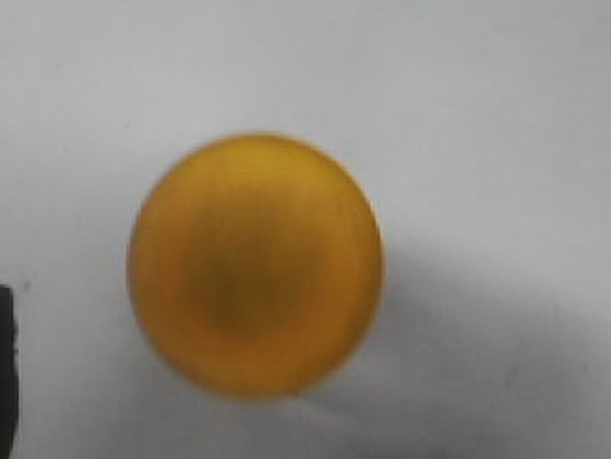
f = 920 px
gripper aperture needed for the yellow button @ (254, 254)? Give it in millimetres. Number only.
39

